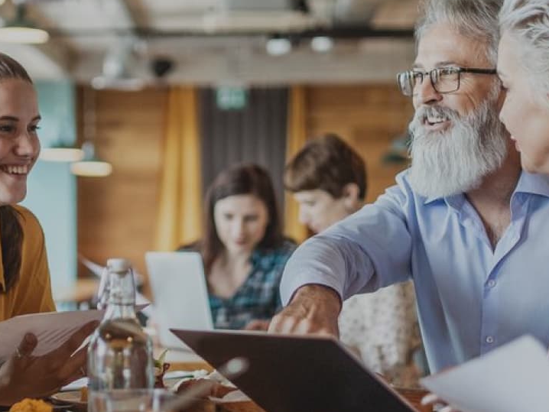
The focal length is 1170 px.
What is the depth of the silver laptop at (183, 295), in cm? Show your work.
Edges: (175, 252), (184, 349)
Physical size ≈ 38.5 cm
Size in the image = sqrt((184 - 175)^2 + (349 - 252)^2) = 97 px
Distance from the camera = focal length * physical size / size in the image = 1170 * 38.5 / 97 = 464.4 cm
